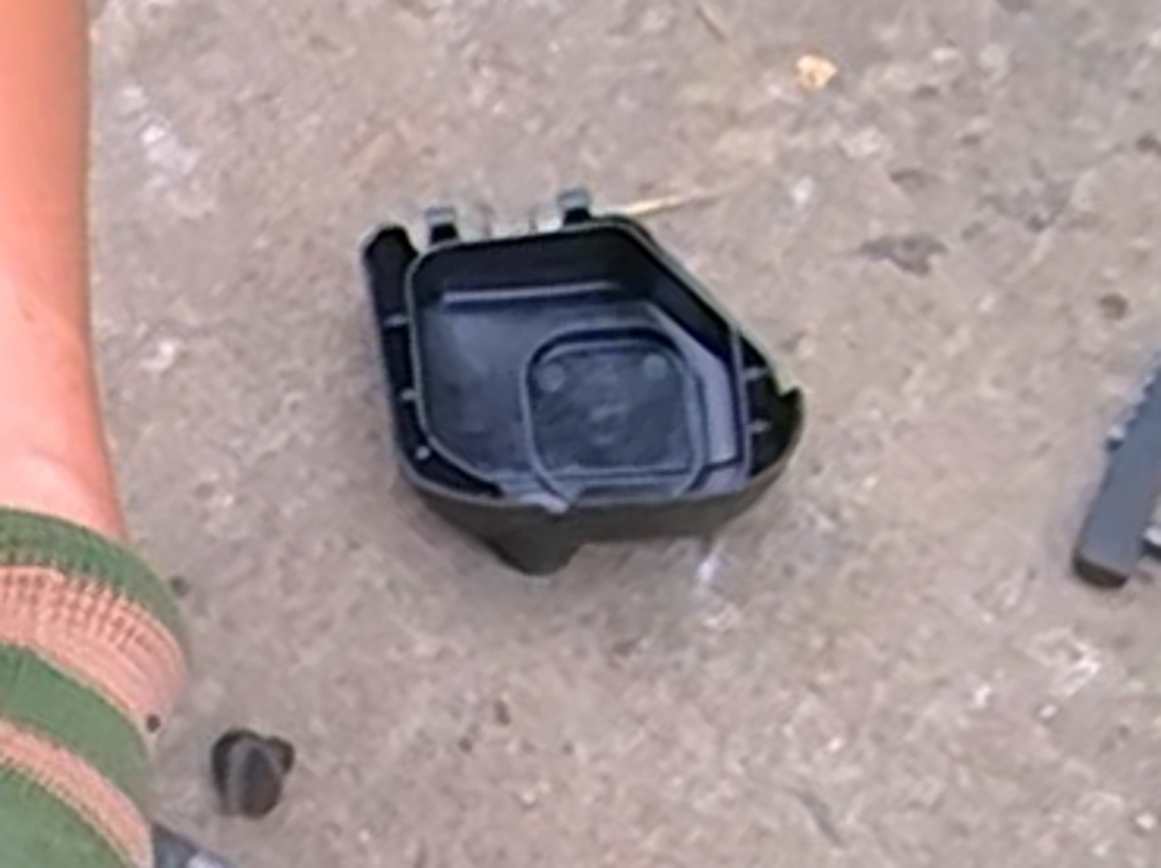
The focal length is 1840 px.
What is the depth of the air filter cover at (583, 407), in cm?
52.6
